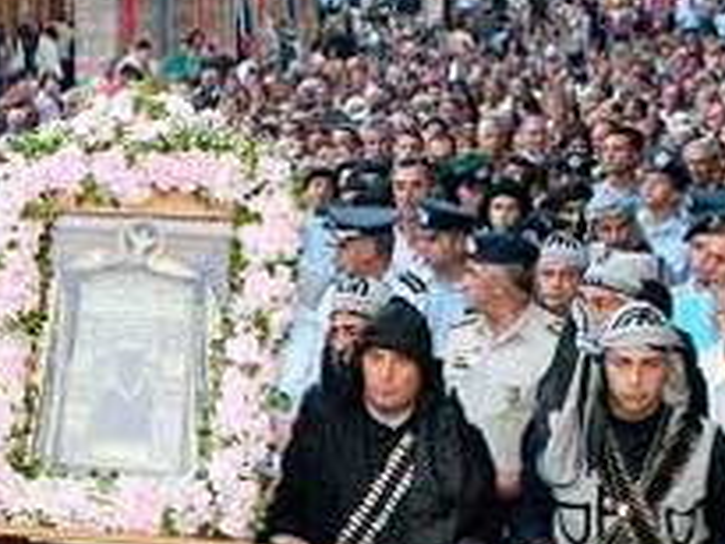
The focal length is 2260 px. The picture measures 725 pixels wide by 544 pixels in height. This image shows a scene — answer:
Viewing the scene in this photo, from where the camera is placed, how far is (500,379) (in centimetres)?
870

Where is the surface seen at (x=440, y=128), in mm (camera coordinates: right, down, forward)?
(606, -1122, 17965)

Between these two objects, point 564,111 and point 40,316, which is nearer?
point 40,316

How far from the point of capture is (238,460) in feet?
22.8

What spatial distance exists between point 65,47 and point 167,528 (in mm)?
33070

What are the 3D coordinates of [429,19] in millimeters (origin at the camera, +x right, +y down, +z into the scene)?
(1619, -6157, 55909)

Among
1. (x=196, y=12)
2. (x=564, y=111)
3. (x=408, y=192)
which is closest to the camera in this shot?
(x=408, y=192)

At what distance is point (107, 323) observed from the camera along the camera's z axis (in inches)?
284

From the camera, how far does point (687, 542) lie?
6.83 meters

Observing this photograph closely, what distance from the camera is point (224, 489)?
22.7ft

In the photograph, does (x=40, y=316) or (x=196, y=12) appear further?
(x=196, y=12)

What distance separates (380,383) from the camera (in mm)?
6790

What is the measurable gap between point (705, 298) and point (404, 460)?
11.4 feet

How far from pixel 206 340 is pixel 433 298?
12.4 ft

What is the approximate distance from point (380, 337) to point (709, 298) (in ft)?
11.4

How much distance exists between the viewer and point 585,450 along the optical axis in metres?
6.91

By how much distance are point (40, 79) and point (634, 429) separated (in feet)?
91.2

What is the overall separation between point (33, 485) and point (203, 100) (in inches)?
784

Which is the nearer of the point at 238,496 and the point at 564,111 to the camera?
the point at 238,496

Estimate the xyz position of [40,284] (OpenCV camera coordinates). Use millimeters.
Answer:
(-1036, 39, 7248)

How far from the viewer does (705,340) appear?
389 inches

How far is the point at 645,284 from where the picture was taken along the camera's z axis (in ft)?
30.2

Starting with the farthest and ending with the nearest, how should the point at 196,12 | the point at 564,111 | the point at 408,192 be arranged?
the point at 196,12 → the point at 564,111 → the point at 408,192
